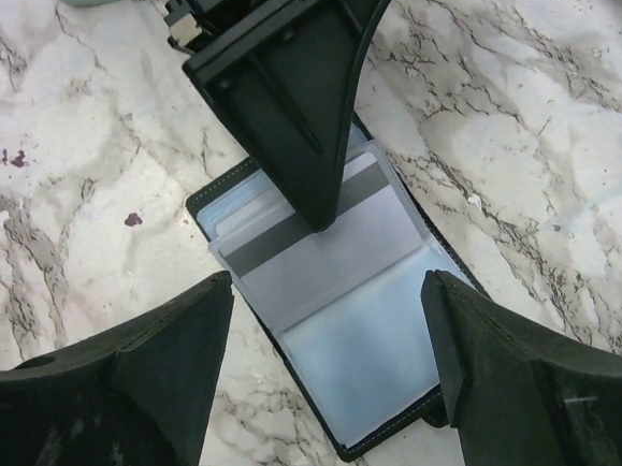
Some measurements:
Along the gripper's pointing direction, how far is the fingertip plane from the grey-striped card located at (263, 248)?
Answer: 49 mm.
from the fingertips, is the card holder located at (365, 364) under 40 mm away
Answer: No.
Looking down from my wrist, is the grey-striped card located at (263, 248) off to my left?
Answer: Yes.
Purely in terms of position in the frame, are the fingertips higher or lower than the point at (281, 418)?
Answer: Higher.
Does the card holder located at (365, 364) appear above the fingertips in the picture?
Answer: No.
